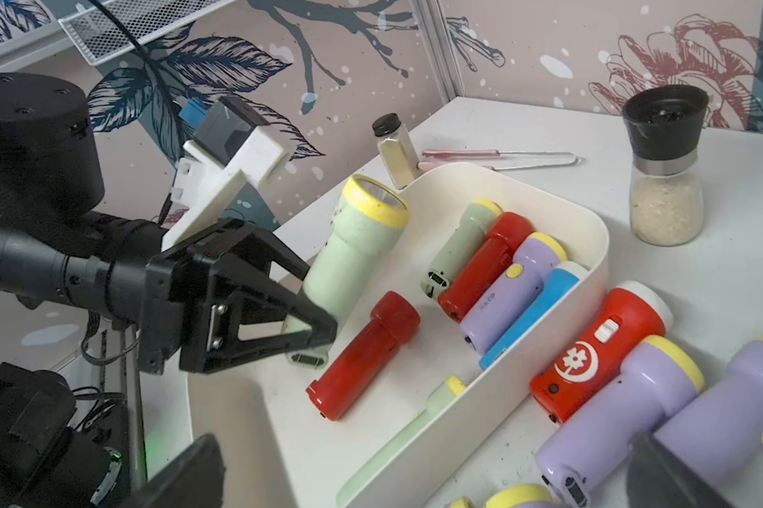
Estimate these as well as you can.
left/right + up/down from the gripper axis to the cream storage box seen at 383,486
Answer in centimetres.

2.8 cm to the left / 17.0 cm down.

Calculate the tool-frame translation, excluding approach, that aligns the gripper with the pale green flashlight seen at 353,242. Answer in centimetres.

4.5 cm to the left / 3.2 cm down.

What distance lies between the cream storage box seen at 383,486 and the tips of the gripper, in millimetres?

199 mm.

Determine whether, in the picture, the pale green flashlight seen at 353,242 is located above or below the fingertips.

Above.

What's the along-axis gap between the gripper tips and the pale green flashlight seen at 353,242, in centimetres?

15.3 cm.

